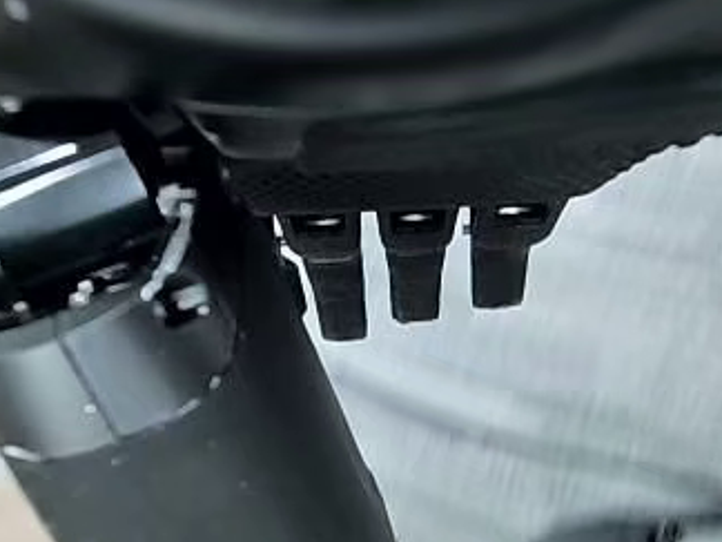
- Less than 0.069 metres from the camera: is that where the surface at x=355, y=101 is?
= Yes
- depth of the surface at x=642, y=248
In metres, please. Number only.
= 0.621
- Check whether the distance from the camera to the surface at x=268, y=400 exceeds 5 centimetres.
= Yes
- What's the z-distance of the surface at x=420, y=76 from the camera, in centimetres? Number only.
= 5.2
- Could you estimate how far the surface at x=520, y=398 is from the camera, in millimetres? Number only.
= 621
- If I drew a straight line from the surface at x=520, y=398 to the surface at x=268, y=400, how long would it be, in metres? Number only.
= 0.588
